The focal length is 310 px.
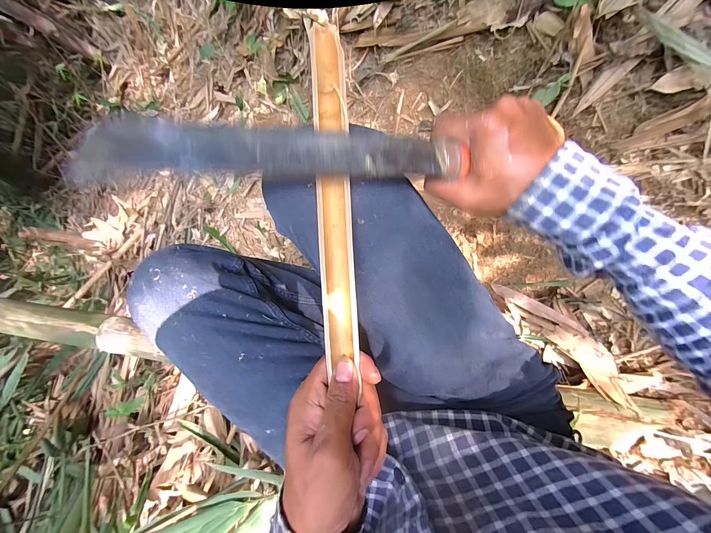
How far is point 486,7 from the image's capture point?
0.597m

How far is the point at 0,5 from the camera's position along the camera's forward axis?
167.1 centimetres

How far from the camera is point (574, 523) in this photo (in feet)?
0.657

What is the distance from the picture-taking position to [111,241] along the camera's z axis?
1.777m

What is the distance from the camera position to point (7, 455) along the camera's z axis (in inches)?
52.56

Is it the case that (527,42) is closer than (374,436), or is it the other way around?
(374,436)

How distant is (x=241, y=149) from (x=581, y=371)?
0.623 meters

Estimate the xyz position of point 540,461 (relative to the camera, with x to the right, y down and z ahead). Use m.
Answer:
(0.145, 0.153, 0.243)

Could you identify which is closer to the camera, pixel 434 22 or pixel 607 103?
pixel 607 103

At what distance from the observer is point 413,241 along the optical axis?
27.3 cm

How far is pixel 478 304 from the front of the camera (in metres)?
0.308

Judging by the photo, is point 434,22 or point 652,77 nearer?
point 652,77

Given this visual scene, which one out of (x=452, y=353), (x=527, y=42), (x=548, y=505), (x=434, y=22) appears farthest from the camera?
(x=434, y=22)

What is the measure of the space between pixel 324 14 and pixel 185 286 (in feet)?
3.136

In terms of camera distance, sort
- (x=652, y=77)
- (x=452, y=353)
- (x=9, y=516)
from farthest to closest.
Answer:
(x=9, y=516) > (x=652, y=77) > (x=452, y=353)

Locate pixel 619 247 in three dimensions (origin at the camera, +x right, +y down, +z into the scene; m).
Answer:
(0.193, -0.014, 0.226)

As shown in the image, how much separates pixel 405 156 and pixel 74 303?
2006mm

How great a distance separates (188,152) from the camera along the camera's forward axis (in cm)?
19.8

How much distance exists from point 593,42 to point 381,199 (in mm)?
495

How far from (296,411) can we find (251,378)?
0.543ft

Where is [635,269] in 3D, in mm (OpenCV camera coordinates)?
(208, 3, 231)

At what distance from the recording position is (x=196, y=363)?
34.4 centimetres

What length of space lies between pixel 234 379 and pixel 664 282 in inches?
15.81
